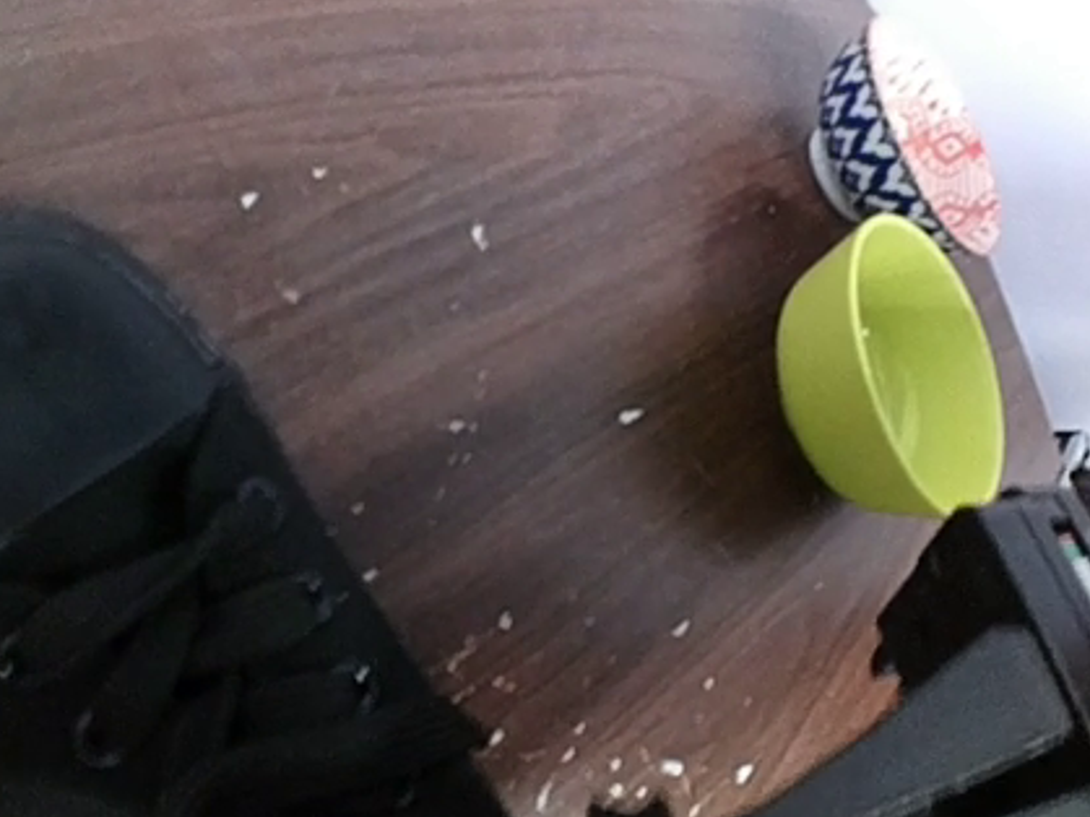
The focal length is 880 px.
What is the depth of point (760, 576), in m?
0.29
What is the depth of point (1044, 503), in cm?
13.4
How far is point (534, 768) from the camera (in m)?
0.21
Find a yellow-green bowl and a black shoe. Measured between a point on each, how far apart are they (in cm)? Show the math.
Yellow-green bowl: pixel (924, 399), depth ≈ 33.5 cm
Black shoe: pixel (180, 737), depth ≈ 11.5 cm
Offset across the image ≈ 20.7 cm
Depth offset = 33.5 − 11.5 = 22.0 cm
Total distance = √(offset across the image² + depth offset²) = √(20.7² + 22.0²) = 30.2 cm
